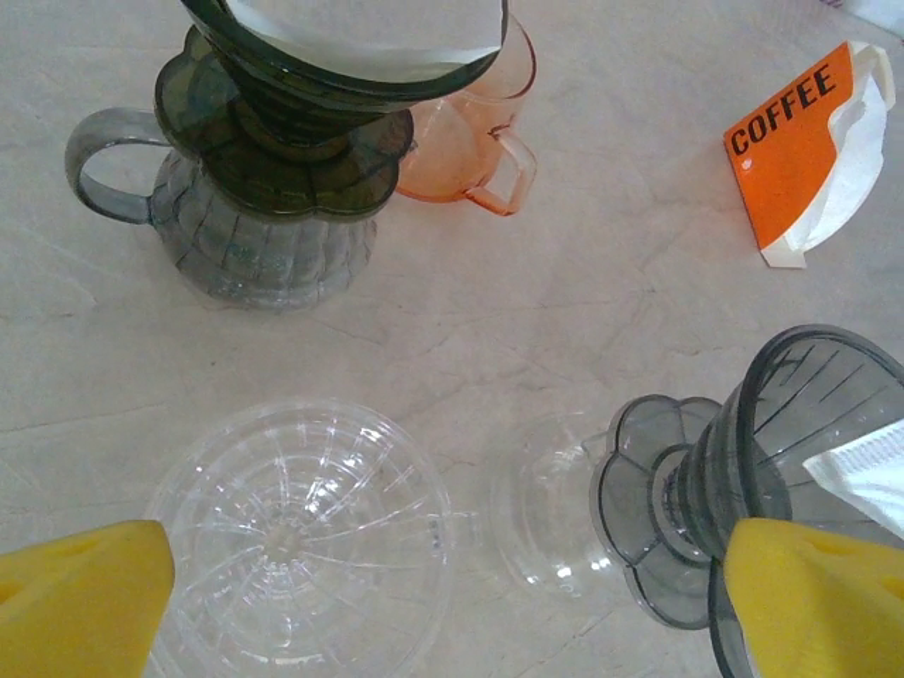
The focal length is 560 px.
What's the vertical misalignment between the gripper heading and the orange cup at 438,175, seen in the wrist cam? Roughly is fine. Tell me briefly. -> Estimate: 14 millimeters up.
